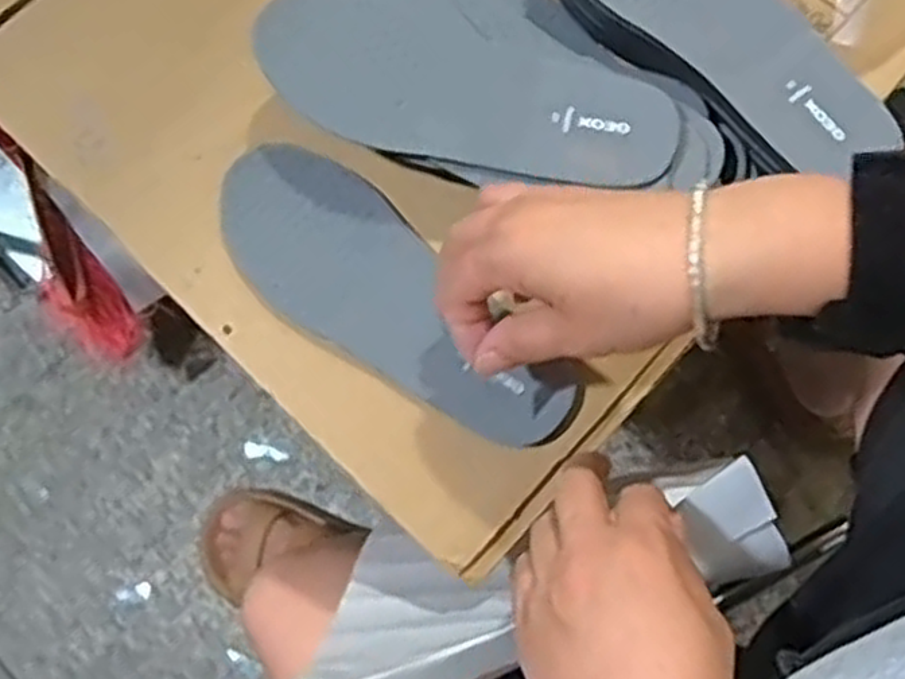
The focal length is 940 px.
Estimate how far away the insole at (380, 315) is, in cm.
44.7
